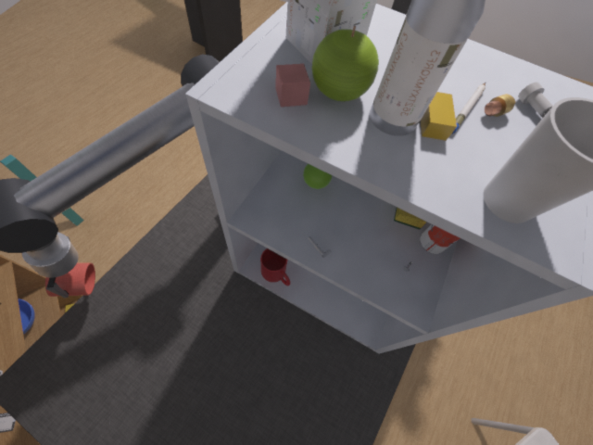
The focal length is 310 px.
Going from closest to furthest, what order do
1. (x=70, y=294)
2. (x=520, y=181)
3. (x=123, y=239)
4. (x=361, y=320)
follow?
(x=520, y=181) < (x=70, y=294) < (x=361, y=320) < (x=123, y=239)

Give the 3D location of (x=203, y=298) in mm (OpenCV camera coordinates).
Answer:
(-260, 211, 866)

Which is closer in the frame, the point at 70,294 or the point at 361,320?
the point at 70,294

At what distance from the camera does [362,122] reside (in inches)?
14.18

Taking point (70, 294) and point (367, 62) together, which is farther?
point (70, 294)

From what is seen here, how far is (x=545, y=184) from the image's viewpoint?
10.07 inches

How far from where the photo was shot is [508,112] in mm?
379

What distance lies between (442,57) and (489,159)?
142 mm

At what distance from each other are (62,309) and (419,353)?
6.493ft

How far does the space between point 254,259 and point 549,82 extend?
744 mm

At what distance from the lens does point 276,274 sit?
82.9cm

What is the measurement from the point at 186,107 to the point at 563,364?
7.765 ft

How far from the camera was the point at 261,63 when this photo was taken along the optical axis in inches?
15.47

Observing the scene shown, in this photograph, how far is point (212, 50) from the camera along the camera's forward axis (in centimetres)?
229.2

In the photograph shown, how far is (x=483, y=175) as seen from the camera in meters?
0.339

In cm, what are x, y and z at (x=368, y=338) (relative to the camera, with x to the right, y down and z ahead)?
(19.5, 31.5, 83.8)

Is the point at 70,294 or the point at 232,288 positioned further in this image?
the point at 232,288

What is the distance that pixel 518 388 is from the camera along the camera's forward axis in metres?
1.704

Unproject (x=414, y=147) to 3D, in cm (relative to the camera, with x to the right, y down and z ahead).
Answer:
(13.3, -8.4, 34.9)

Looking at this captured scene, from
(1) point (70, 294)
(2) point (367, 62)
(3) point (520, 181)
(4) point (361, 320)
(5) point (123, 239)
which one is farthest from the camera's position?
(5) point (123, 239)

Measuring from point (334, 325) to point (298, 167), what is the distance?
443 millimetres

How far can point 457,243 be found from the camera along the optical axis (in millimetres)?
644

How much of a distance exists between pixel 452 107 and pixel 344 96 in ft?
0.412
